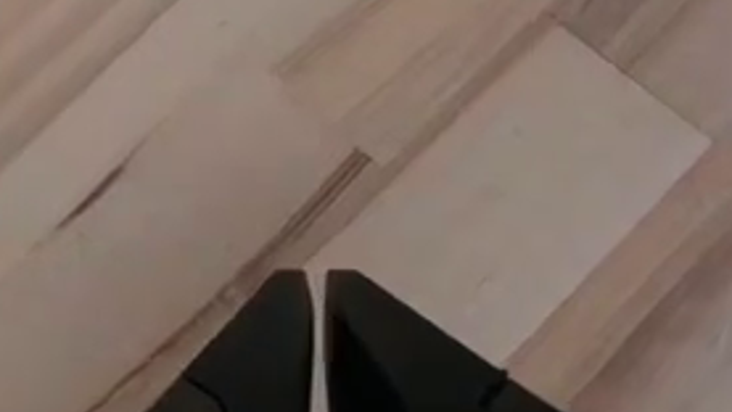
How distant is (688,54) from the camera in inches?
7.74

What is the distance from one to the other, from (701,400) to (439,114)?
0.08 m

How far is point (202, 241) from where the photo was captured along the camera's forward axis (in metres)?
0.19

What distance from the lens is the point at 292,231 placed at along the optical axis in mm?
190

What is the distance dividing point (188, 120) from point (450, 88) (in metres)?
0.06

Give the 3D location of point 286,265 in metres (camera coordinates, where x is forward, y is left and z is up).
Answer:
(0.188, 0.018, -0.013)

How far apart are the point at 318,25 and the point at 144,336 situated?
0.274 ft

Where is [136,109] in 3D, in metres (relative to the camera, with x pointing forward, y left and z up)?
(0.201, 0.056, 0.023)

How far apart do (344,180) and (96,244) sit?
0.194 ft

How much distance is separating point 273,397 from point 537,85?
14.0cm

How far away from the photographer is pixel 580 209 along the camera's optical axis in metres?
0.19

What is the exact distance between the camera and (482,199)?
0.19 m

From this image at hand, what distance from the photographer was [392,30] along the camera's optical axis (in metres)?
0.20

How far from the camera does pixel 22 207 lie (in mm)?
196

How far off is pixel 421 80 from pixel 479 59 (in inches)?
0.55

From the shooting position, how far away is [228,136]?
198 mm

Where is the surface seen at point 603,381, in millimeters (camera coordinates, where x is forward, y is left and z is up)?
(177, -46, -34)

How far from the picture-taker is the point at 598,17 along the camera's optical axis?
0.657ft
